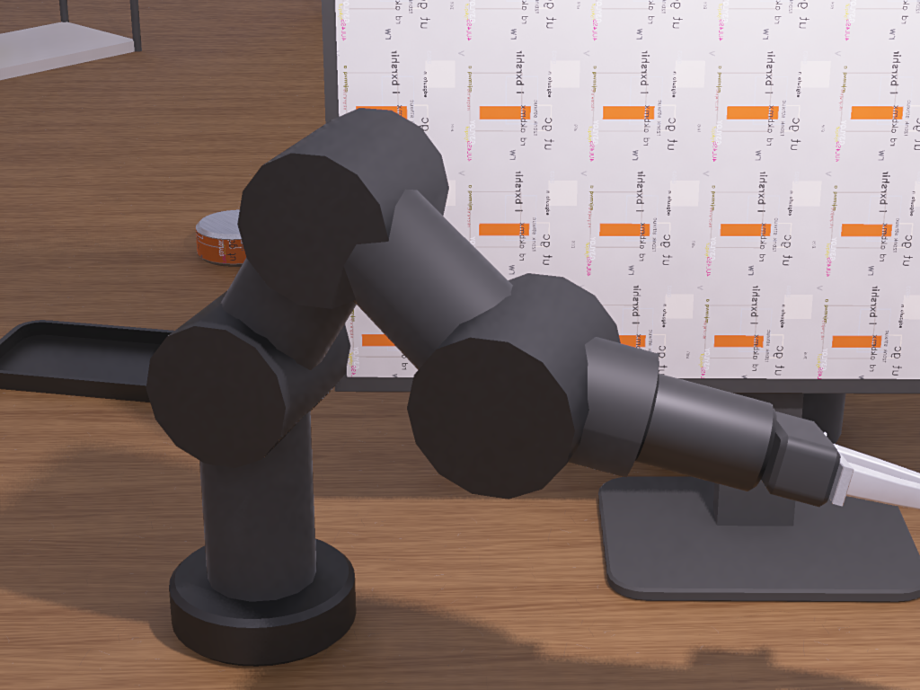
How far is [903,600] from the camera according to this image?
3.987ft

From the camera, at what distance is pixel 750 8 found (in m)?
1.142

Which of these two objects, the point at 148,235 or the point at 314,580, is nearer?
the point at 314,580

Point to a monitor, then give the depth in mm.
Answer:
[684, 231], 1200 mm

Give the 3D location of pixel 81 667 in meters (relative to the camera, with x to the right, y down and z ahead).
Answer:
(-0.241, 0.206, 1.147)

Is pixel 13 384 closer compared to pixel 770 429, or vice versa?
pixel 770 429

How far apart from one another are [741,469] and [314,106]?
1509 millimetres

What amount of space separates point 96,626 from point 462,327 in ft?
1.265

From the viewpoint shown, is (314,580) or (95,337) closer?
(314,580)

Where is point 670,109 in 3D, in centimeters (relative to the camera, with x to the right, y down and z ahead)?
(13.7, -15.3, 116.8)

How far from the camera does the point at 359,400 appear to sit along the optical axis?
1.524m

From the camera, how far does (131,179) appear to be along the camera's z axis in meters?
2.099

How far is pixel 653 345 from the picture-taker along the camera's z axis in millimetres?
1233

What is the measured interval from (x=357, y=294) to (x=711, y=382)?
1.063 feet

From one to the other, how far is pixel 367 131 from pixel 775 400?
15.02 inches

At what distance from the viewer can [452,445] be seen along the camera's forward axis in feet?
3.159

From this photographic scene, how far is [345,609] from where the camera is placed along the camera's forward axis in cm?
117.0

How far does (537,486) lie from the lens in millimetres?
955
